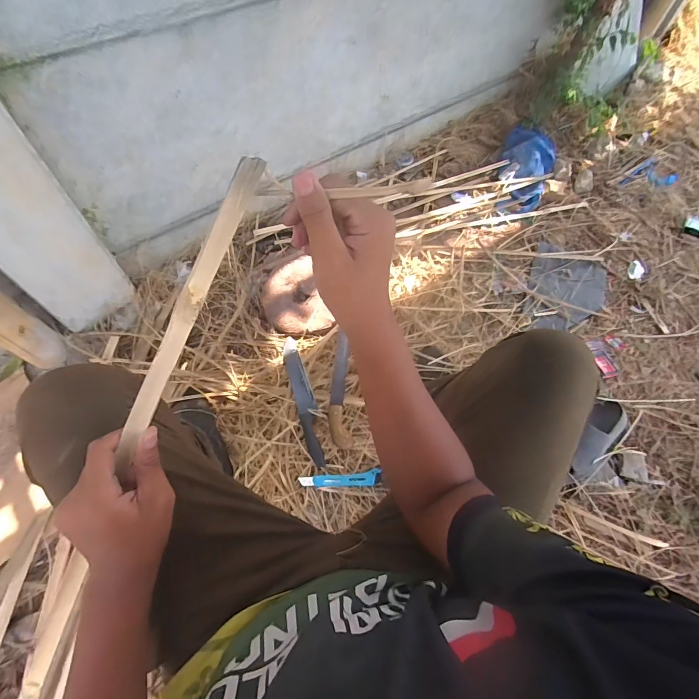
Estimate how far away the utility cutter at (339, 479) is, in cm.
80.8
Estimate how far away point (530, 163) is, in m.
1.22
